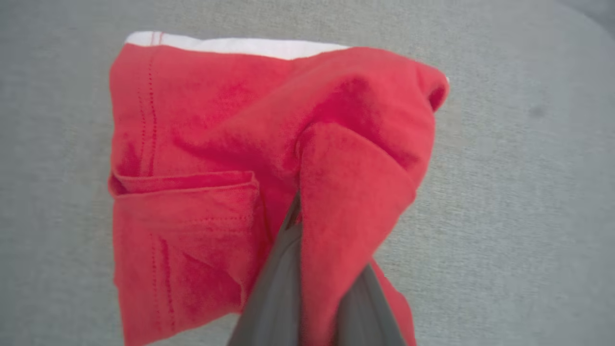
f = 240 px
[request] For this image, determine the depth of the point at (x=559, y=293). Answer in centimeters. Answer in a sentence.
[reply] From the viewpoint of this photo, the point at (x=559, y=293) is 16.3 cm away.
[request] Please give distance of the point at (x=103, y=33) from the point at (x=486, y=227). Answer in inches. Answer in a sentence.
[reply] Going straight from the point at (x=103, y=33) to the point at (x=486, y=227) covers 12.1 in.
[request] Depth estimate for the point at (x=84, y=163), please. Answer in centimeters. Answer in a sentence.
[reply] The distance between the lens and the point at (x=84, y=163) is 14.8 cm.
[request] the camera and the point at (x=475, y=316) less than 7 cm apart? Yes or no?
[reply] no
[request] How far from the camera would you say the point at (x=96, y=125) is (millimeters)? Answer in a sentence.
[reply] The point at (x=96, y=125) lies at roughly 153 mm from the camera.
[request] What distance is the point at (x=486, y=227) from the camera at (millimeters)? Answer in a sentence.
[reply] The point at (x=486, y=227) has a depth from the camera of 164 mm.
